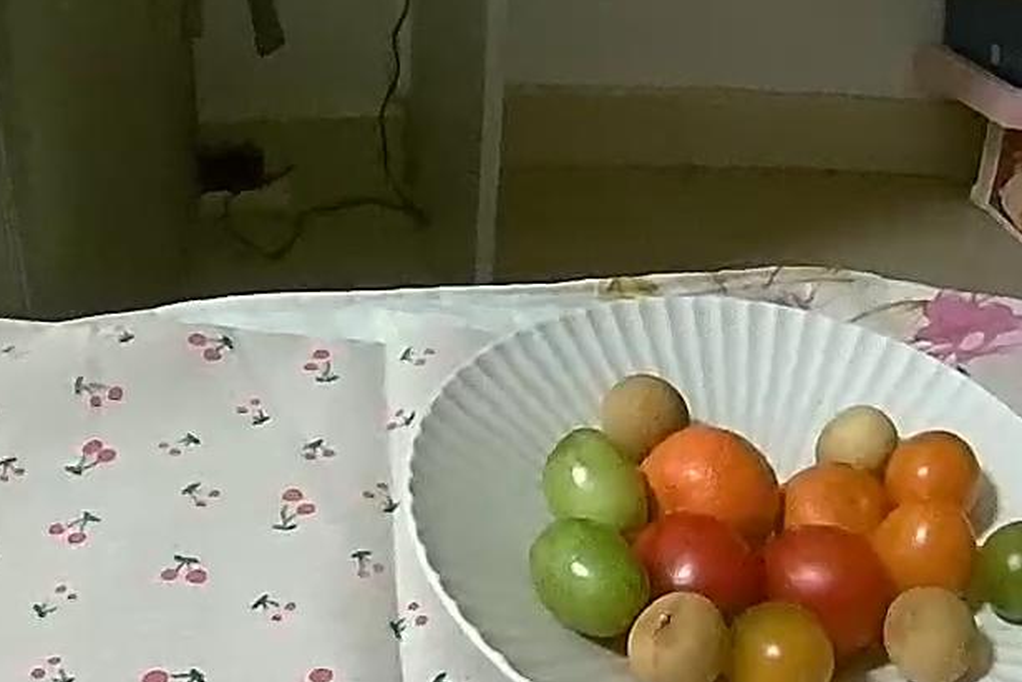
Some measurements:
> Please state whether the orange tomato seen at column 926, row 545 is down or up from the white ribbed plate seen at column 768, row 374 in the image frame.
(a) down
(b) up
a
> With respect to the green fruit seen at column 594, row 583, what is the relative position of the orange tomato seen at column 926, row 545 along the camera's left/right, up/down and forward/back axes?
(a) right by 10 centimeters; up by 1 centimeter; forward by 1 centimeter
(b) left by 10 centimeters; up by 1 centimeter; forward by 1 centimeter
a
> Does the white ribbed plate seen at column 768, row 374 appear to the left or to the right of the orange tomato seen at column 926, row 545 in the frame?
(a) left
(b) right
a
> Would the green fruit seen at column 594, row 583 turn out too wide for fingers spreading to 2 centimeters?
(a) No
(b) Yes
b
